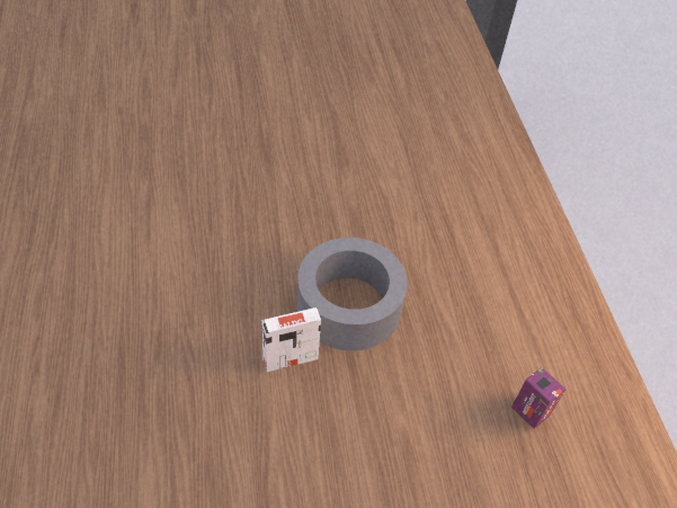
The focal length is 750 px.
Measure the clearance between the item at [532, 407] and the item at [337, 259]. ~14 centimeters
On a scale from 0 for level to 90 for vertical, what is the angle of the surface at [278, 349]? ~90 degrees
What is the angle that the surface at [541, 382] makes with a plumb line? ~89 degrees
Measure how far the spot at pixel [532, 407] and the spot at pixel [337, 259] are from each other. ~25 centimeters
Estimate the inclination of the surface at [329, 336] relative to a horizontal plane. ~90 degrees
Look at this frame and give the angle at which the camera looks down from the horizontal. ~50 degrees
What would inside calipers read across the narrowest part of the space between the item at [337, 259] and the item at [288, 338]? ~1 centimeter
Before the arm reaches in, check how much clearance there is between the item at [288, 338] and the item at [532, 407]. ~20 centimeters
